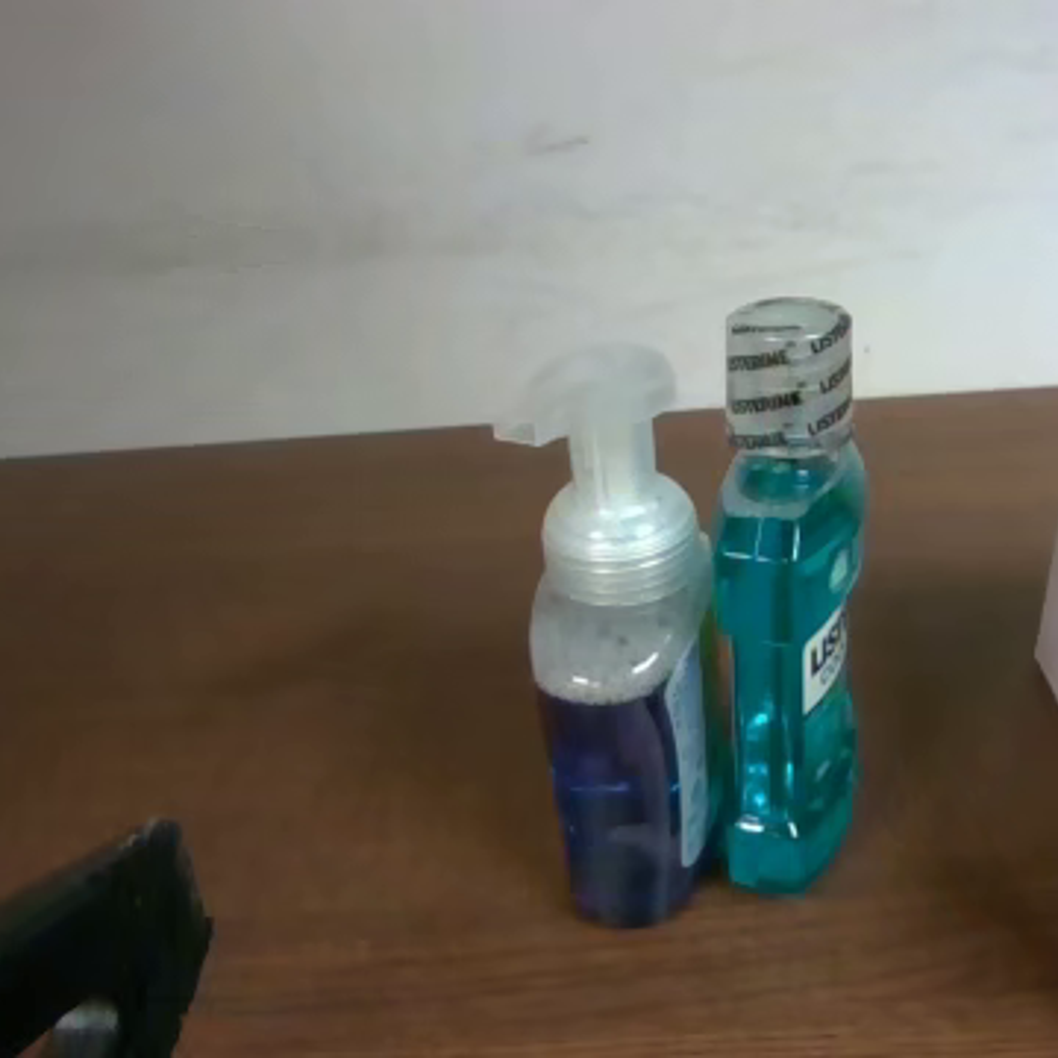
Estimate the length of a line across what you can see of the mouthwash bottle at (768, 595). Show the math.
Actual span ≈ 3.5 cm
Opposite edges: (719, 594), (848, 598)
Span in the image = √((848 - 719)² + (598 - 594)²) = 129 px
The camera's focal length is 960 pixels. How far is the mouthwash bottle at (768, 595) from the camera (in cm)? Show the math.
Depth = focal length · actual span / span in the image = 960 · 3.5 / 129 = 26.0 cm
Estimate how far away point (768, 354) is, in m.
0.23
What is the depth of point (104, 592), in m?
0.48
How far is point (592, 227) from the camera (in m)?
0.57
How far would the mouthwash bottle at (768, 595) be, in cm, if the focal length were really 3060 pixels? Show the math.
Depth = focal length · actual span / span in the image = 3060 · 3.5 / 129 = 83.0 cm
